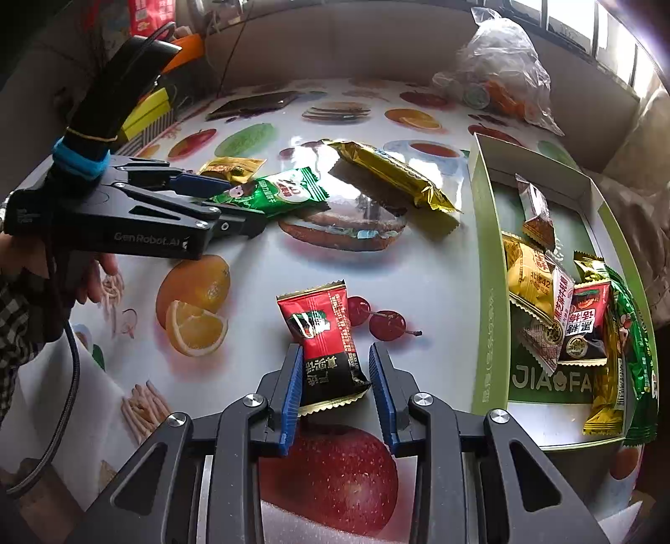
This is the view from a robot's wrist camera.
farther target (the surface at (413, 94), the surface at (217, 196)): the surface at (413, 94)
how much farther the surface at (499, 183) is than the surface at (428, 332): 6.0 centimetres
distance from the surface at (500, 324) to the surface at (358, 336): 7.3 centimetres
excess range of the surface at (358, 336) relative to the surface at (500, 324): 3.6 centimetres
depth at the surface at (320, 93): 36.1 centimetres
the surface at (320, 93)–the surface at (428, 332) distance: 43.5 centimetres
